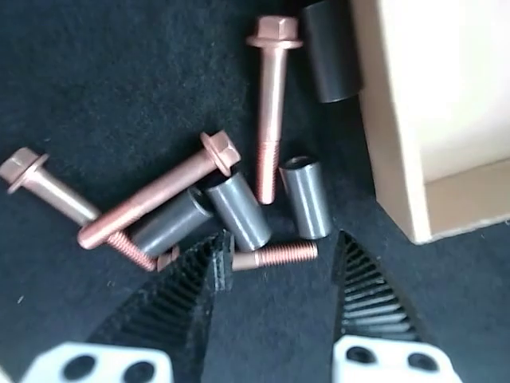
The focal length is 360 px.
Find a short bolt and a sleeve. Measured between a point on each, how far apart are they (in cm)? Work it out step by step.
Short bolt: at (274, 254), depth ≈ 18.2 cm
Sleeve: at (307, 197), depth ≈ 16.6 cm
Difference across the image ≈ 3.2 cm
Depth difference = 18.2 - 16.6 = 1.6 cm
Distance = √(difference across the image² + depth difference²) = √(3.2² + 1.6²) = 3.6 cm
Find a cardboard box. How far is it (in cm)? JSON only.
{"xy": [390, 120], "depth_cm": 13.0}
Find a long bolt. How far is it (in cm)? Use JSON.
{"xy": [271, 104], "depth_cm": 14.9}
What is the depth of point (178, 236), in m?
0.17
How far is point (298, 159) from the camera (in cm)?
16.9
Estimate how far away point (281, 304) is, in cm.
20.3
